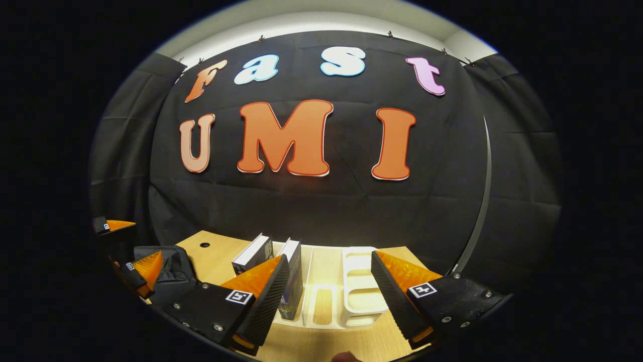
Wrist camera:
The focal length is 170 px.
Estimate how far from the lens the point at x=358, y=296 is.
about 245 millimeters
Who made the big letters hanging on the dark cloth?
The photo doesn't show who made them.
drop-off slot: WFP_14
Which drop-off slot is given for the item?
The drop-off slot given is WFP_14.
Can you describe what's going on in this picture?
A fisheye view looks over a light wooden table toward a black cloth backdrop decorated with colorful letters. Black and orange gripper fingers reach in from below, near a pale divided tray and a couple of dark, upright box-like or book-like items. More black and orange parts are visible at the left edge.
Could you work out the distance between the point at x=358, y=296 and the spot at pixel x=450, y=154?
about 650 millimeters
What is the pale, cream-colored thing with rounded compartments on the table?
A divided tray or organizer
